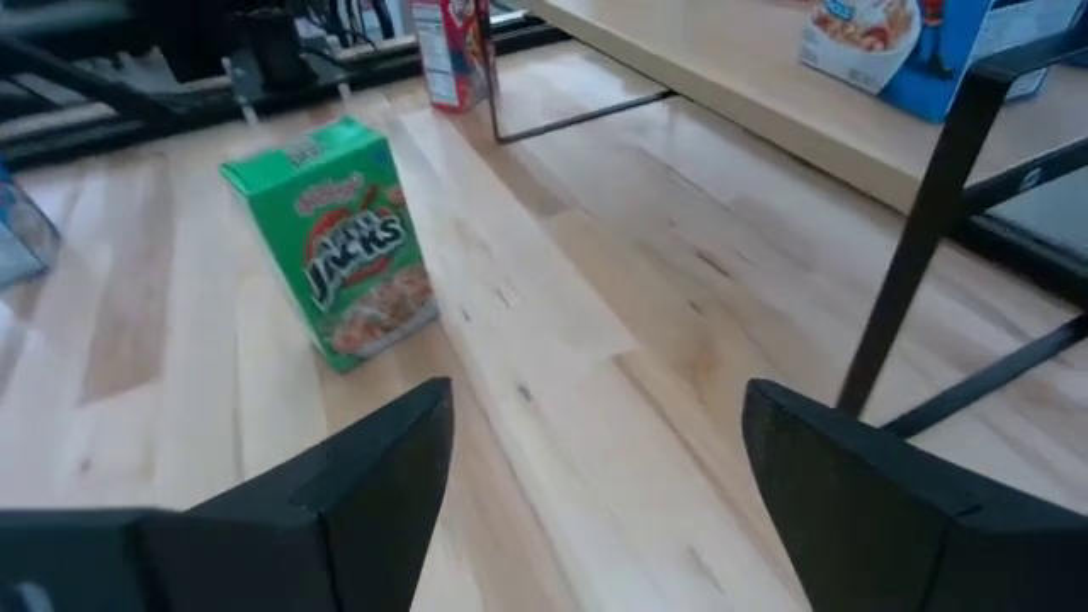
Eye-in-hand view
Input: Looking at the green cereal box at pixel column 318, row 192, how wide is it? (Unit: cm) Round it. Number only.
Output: 7
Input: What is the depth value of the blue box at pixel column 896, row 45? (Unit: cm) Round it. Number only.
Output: 18
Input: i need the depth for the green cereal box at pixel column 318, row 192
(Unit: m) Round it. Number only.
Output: 0.26
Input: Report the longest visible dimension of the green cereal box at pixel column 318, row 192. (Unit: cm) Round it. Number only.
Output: 12
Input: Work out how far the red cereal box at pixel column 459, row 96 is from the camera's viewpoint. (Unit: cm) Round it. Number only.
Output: 57
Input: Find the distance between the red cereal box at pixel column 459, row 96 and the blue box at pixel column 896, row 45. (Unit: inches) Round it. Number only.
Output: 18
